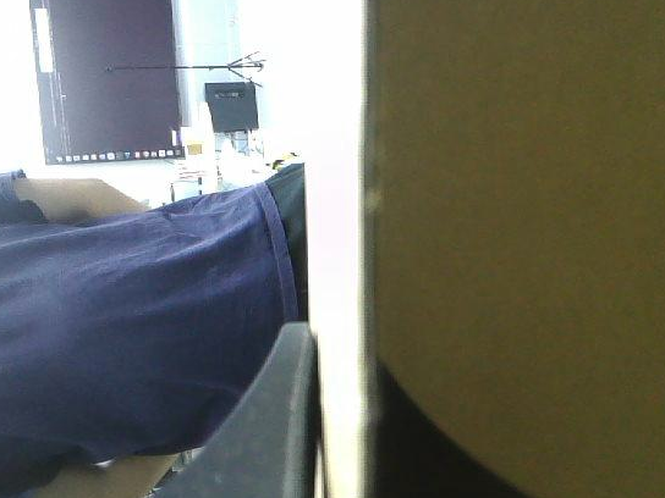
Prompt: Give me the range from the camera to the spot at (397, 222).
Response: 8.0 cm

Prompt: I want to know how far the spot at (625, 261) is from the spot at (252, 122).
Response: 446.5 cm

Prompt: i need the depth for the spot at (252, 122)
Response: 440.2 cm

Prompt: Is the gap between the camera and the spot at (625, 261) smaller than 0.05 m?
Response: no

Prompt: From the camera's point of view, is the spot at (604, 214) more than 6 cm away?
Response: yes

